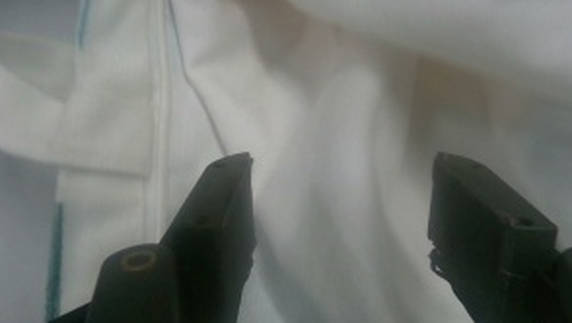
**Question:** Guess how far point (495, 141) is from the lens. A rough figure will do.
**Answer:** Depth: 7 inches.

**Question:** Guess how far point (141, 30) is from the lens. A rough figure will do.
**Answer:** Depth: 8 inches.

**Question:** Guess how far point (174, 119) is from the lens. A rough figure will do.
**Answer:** Depth: 7 inches.

